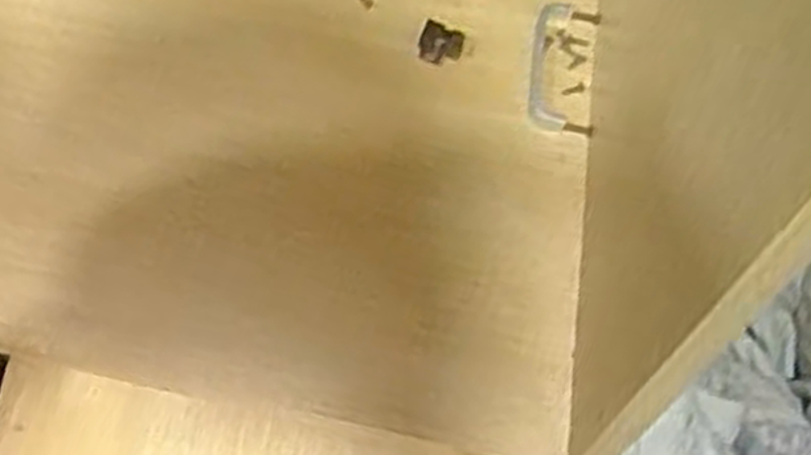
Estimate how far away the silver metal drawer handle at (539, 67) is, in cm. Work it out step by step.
Endpoints: (553, 3), (546, 130)
Real size ≈ 8.1 cm
Size in the image = √((553 − 546)² + (130 − 3)²) = 127 px
Focal length ≈ 1050 px
Depth = focal length × real size / size in the image = 1050 × 8.1 / 127 = 67.0 cm
